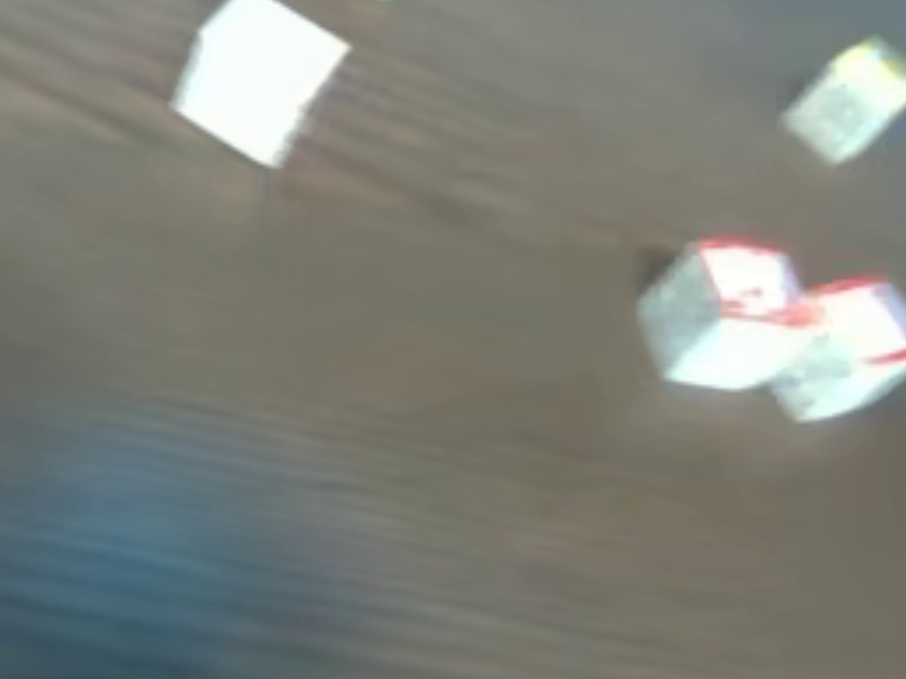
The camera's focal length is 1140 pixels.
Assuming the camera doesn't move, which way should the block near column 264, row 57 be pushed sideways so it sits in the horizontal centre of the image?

Right.

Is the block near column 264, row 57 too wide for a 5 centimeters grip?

No.

